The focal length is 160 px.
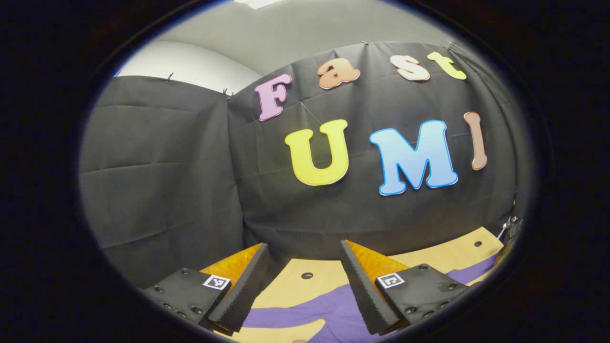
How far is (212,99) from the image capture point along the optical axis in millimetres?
1044

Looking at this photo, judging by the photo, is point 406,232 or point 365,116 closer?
point 406,232

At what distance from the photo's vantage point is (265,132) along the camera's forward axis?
3.432 ft

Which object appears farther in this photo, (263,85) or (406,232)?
(263,85)

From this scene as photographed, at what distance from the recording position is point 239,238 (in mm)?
1067

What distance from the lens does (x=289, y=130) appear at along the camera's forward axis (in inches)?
37.45

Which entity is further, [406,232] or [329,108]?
[329,108]

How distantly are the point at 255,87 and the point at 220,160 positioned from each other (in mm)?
807

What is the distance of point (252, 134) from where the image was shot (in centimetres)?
110.6

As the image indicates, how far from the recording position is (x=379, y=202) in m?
0.67

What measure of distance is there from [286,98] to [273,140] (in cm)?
37.5

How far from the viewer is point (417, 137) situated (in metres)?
0.57

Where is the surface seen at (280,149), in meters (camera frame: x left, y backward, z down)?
(0.165, -0.977, -0.186)

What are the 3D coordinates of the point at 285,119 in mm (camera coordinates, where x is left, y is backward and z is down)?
(135, -968, -424)

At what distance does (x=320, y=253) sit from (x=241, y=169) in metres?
0.92

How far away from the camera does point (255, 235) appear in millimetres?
1115

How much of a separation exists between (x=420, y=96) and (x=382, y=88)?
0.731ft

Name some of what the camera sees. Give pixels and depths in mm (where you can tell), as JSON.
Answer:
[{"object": "wooden table", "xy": [443, 257]}, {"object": "purple garment", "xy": [305, 312]}, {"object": "black cloth wall", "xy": [190, 190], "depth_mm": 786}]
